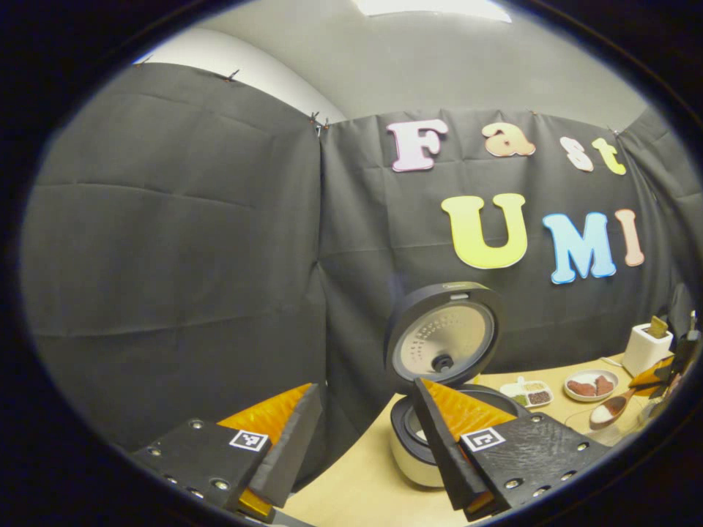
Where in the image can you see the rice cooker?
[411, 450]

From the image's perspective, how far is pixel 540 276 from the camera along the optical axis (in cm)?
67.3

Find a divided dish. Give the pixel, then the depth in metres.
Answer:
[532, 394], 0.386 metres

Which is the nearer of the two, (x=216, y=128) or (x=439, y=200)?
(x=216, y=128)

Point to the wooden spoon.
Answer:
[607, 414]

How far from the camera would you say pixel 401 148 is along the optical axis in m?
0.96

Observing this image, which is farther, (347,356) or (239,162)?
(347,356)

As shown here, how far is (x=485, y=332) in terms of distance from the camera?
388mm

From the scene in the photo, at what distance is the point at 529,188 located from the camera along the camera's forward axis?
2.349 feet

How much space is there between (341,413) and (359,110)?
3498 mm

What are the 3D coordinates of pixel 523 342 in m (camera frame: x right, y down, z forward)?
(0.649, 0.347, 0.668)

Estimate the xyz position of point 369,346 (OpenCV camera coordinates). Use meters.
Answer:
(0.070, 0.388, 0.905)

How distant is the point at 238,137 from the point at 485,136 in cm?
106.3

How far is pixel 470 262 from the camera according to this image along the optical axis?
0.78 meters

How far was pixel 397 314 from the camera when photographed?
0.36 metres

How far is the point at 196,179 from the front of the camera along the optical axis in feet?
1.80

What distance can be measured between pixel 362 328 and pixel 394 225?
1.605 feet

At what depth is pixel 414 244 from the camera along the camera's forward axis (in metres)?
0.88

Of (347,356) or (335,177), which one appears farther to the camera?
(335,177)

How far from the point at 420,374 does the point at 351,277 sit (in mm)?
593
